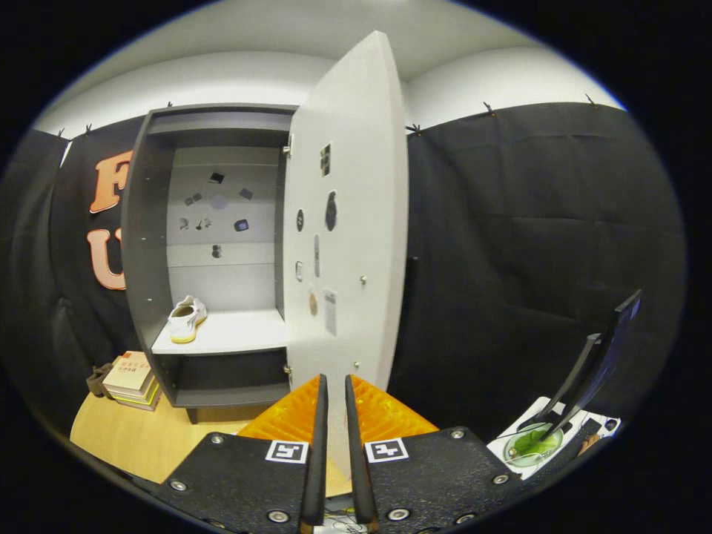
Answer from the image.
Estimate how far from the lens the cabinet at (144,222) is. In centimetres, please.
Around 36.6 centimetres
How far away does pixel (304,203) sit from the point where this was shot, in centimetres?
Around 32.9 centimetres
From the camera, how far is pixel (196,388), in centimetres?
Around 45.7 centimetres
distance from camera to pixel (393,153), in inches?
Around 6.0 inches
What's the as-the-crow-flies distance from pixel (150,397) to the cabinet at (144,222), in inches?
Around 22.7 inches
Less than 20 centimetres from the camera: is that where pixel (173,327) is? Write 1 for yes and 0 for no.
0
